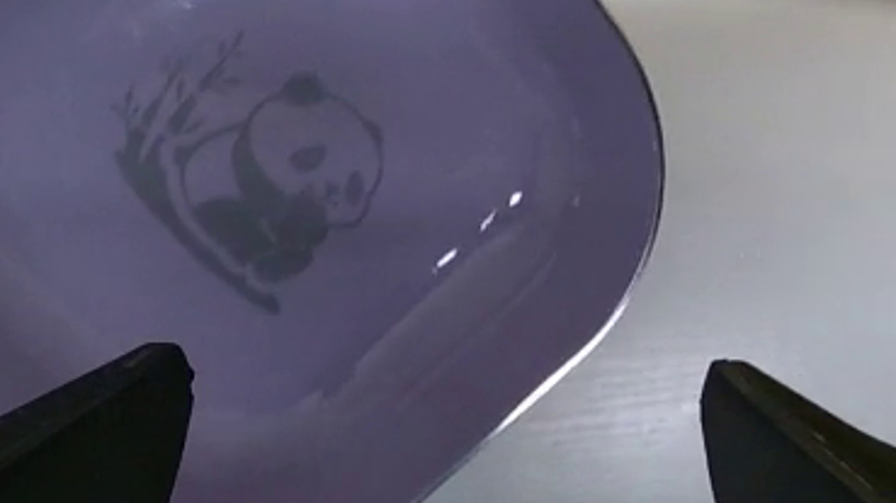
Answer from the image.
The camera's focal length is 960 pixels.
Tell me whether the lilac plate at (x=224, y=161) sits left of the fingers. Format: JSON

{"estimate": true}

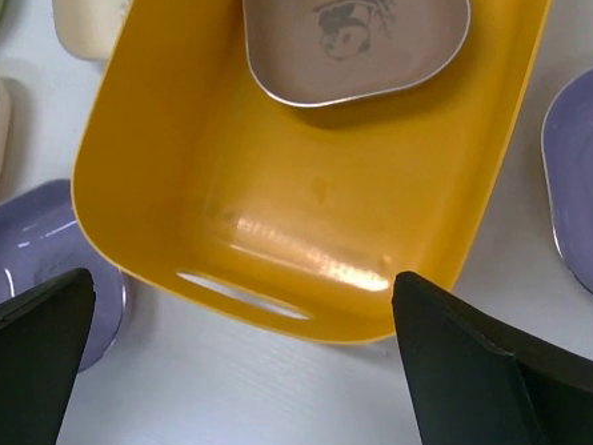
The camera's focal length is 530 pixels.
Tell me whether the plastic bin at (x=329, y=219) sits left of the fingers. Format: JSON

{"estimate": false}

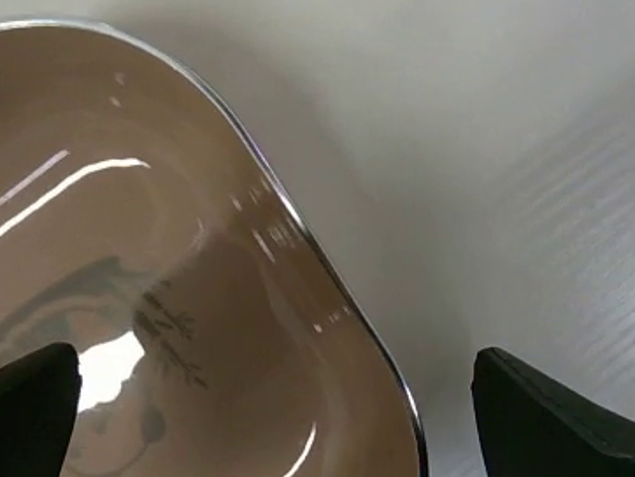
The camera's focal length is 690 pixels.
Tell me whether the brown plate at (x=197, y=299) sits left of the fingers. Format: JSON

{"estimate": true}

